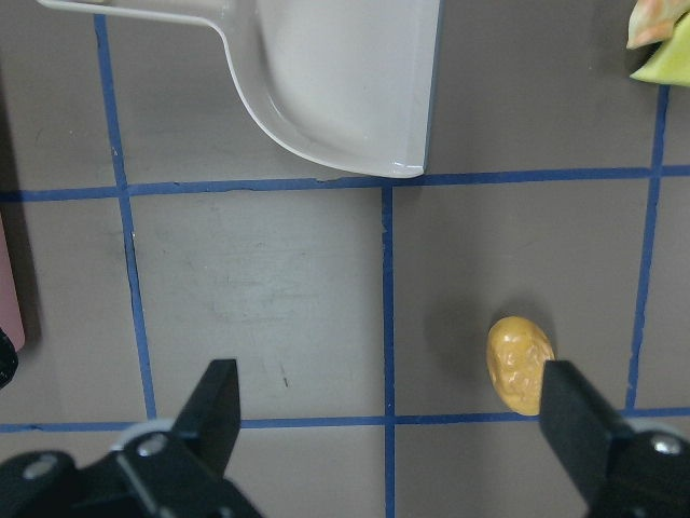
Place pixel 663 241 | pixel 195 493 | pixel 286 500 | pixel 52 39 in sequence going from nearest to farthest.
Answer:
pixel 195 493
pixel 52 39
pixel 663 241
pixel 286 500

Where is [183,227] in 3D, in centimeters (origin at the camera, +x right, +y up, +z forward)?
(-15.0, 2.8, 45.0)

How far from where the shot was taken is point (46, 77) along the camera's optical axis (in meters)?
0.426

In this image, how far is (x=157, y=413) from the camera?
483 mm

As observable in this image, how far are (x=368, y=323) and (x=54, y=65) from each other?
1.168 feet

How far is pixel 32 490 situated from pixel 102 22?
440 millimetres

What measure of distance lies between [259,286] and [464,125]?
23.5cm

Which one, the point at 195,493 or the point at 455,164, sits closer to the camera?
the point at 195,493

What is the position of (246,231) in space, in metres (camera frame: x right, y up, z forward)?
(-0.094, 0.024, 0.455)

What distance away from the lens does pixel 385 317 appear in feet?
1.547

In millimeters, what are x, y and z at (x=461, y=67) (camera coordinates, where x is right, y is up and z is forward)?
(98, 165, 433)

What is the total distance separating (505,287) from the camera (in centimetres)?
46.1

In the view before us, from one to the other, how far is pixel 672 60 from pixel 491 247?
210 millimetres

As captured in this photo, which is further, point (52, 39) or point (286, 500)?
point (286, 500)

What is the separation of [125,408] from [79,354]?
68mm

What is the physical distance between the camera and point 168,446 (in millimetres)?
98

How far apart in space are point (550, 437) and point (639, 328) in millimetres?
400

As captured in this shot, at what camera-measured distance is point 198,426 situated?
0.353 feet

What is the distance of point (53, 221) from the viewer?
44.8 cm

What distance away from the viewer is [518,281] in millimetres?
461

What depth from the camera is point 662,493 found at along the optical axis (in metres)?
0.089

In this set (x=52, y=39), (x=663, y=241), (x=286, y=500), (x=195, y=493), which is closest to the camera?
(x=195, y=493)

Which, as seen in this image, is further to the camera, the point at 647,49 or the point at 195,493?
the point at 647,49
